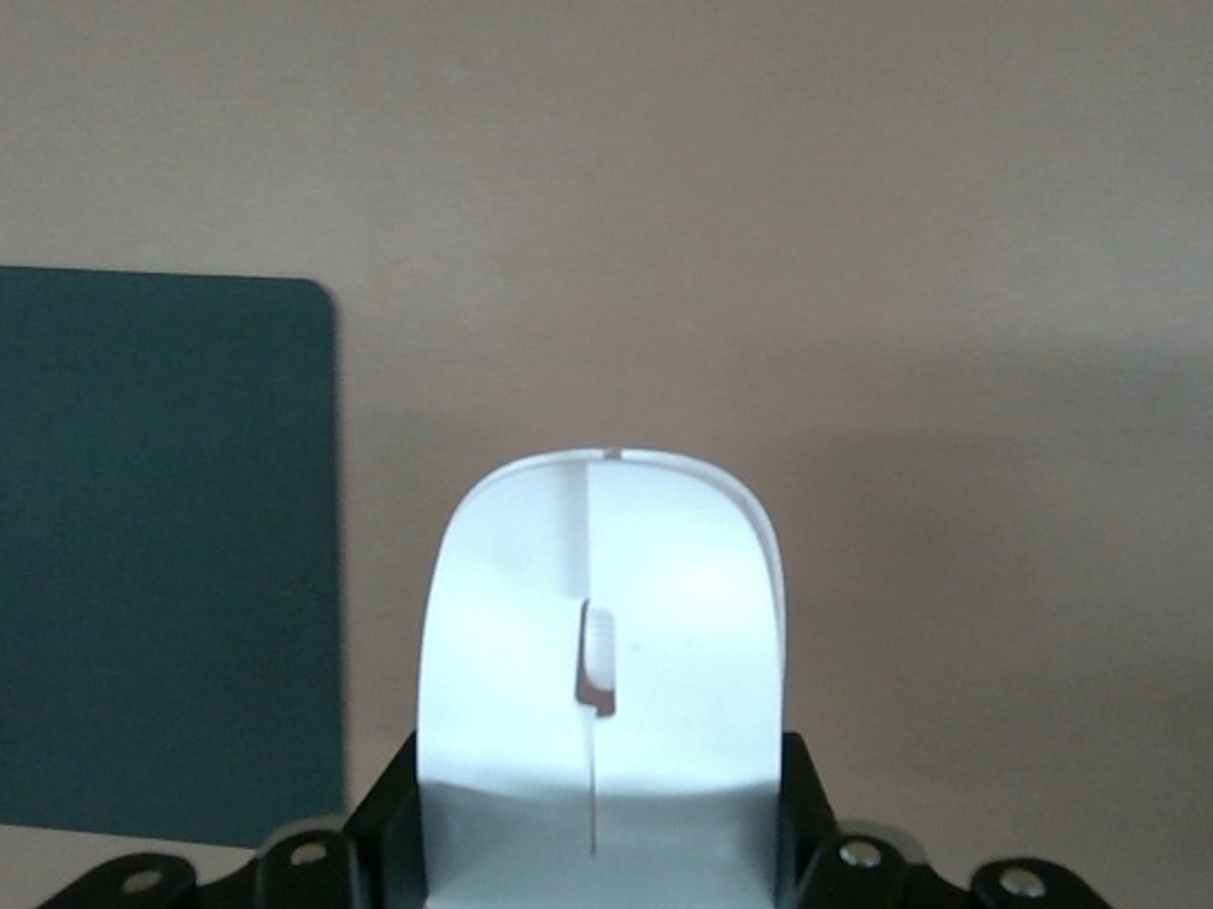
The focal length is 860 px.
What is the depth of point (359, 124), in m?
0.27
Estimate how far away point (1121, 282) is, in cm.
26.0
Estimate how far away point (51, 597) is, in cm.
30.3
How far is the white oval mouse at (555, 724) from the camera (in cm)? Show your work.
Real size ≈ 5.6 cm
Opposite edges: (419, 724), (780, 724)
Size in the image = 780 − 419 = 361 px
Depth = focal length × real size / size in the image = 860 × 5.6 / 361 = 13.3 cm
